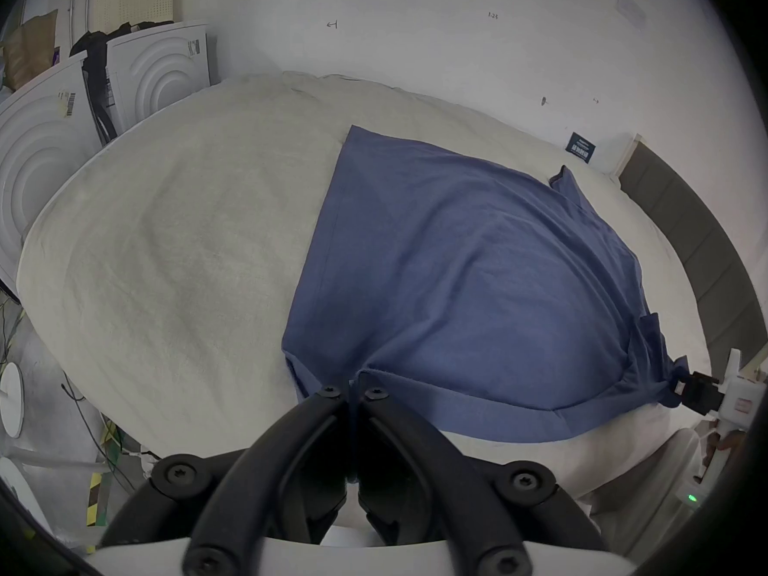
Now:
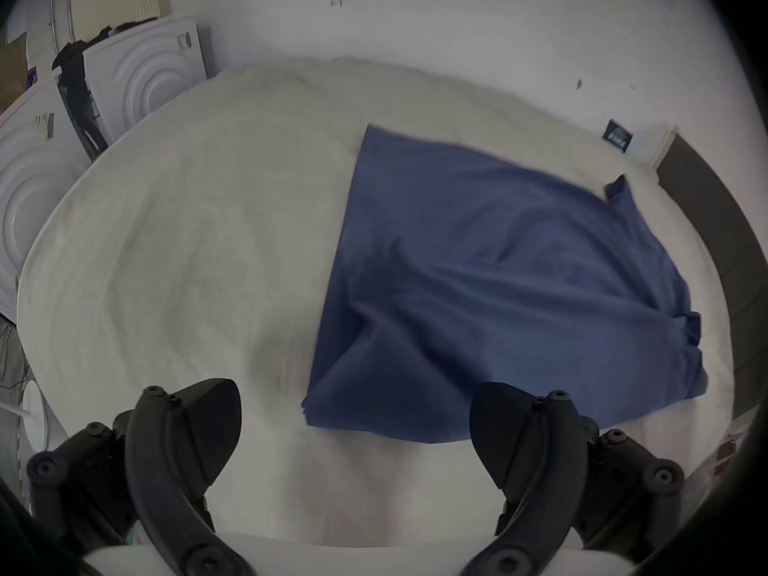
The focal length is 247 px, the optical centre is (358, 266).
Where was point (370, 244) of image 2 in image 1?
[350, 190]
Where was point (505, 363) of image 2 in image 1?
[447, 261]
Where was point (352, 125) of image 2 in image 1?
[339, 124]
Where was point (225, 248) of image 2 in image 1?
[247, 190]
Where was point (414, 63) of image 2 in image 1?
[395, 82]
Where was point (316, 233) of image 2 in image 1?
[313, 183]
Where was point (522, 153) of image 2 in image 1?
[474, 149]
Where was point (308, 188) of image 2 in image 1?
[307, 160]
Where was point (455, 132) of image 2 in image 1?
[419, 133]
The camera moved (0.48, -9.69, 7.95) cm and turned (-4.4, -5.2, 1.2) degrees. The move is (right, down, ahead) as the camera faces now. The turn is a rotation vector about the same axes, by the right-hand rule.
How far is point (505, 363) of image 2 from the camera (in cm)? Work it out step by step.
Same point in image 1: (447, 261)
Lens distortion: too large to triangulate
Depth by eye ≈ 15.2 cm
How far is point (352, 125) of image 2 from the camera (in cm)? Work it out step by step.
Same point in image 1: (339, 124)
Lens distortion: too large to triangulate
Depth by eye ≈ 32.7 cm
